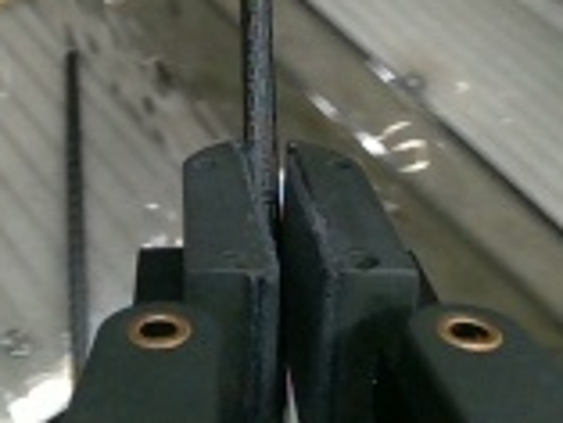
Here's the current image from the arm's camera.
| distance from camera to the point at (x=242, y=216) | 8.8 cm |
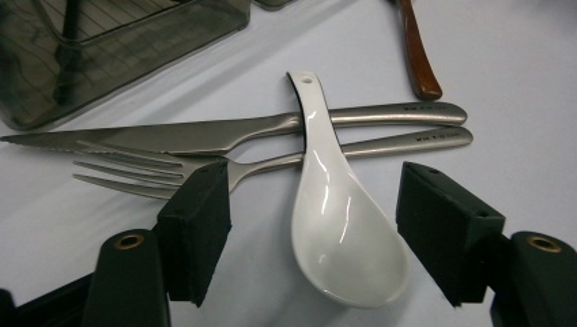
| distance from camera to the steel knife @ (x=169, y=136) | 14.1 cm |
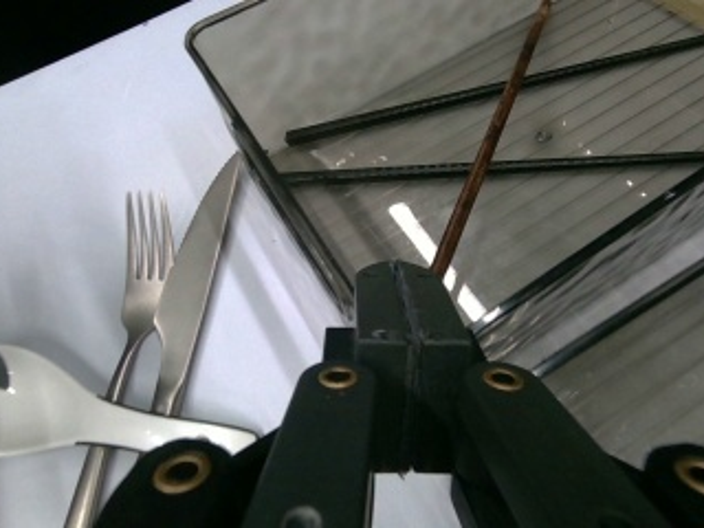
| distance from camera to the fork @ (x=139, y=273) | 22.1 cm |
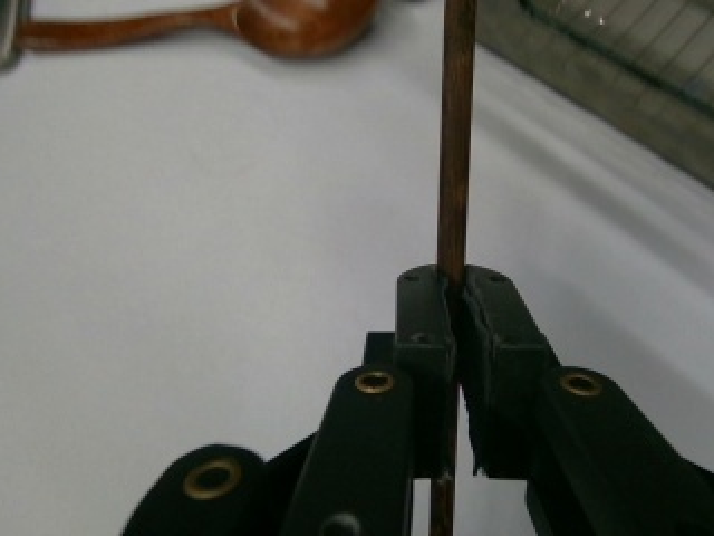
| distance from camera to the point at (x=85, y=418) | 18.4 cm |
